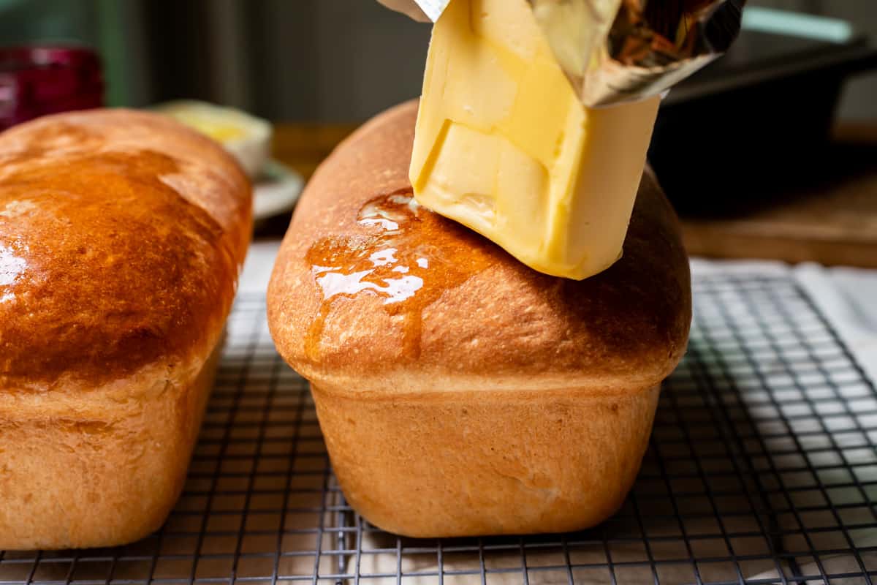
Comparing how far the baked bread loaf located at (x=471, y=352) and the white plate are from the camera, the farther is the white plate.
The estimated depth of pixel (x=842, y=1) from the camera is 0.807 m.
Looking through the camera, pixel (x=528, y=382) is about 0.362 m away.
